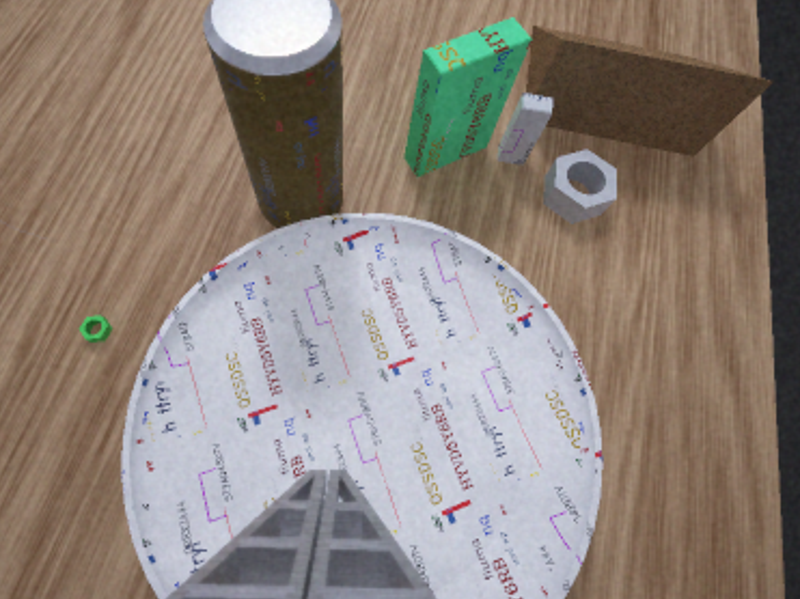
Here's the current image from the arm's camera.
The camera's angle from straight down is 21 degrees.
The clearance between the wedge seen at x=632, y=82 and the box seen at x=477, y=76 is 4 centimeters.
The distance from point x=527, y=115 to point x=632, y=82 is 7 centimeters.
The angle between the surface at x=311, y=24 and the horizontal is 0 degrees.
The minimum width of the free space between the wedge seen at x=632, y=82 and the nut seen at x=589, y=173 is 3 centimeters.
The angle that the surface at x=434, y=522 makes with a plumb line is 90 degrees.
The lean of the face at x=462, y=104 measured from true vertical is 0 degrees.
